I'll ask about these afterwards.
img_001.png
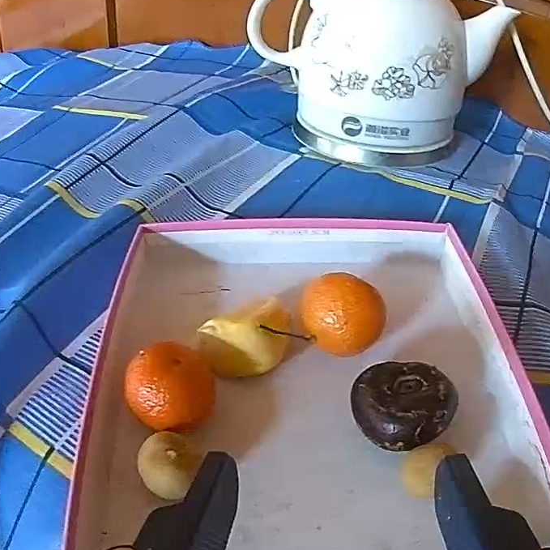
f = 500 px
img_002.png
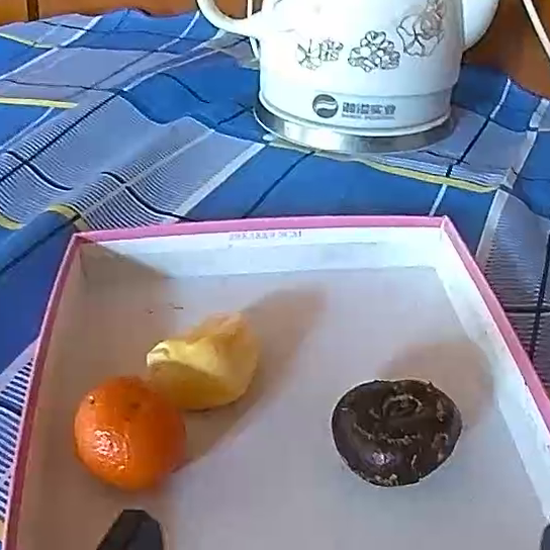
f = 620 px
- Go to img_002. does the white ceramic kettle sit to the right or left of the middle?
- right
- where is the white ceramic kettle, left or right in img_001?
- right
